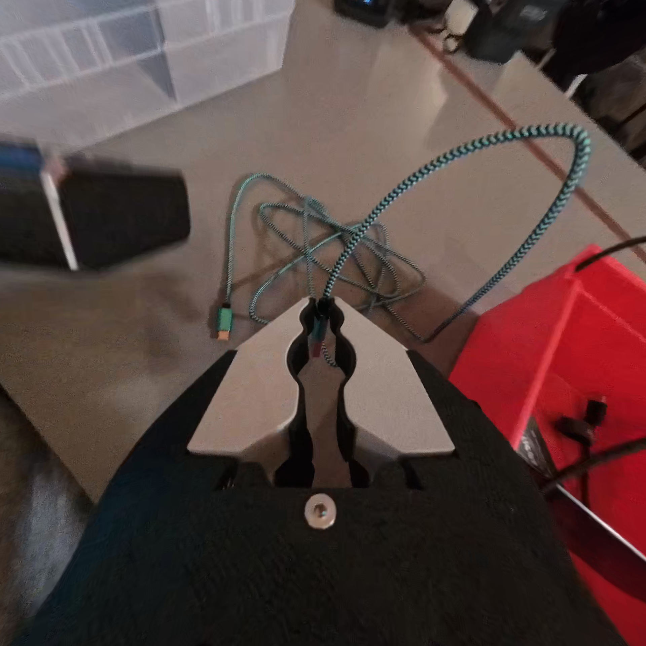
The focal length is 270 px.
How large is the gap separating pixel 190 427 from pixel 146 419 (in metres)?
0.14

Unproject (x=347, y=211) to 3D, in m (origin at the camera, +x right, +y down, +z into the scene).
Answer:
(0.024, -0.110, 0.269)

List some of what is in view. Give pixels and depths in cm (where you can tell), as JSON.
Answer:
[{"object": "teal braided cable", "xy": [451, 157]}, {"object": "beige table", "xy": [349, 104], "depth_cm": 31.3}, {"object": "red box", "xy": [559, 367], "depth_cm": 25.8}]

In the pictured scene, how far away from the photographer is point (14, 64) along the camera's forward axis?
160 mm

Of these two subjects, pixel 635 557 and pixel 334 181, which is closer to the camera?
pixel 635 557

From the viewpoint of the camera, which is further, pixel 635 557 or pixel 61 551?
pixel 61 551

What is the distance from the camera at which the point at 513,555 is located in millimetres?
45

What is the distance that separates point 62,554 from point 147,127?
35.2 cm

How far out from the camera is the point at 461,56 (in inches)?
15.61

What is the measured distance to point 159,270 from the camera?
211 millimetres

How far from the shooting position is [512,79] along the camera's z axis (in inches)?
16.10

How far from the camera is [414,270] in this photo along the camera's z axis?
267 mm

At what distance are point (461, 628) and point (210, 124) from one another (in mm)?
347

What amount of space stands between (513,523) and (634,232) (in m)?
0.53

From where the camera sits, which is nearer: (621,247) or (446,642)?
(446,642)

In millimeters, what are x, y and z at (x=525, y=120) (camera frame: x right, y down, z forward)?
(289, -289, 386)

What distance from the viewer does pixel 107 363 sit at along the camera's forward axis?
18.5cm

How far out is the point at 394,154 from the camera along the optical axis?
0.31 metres
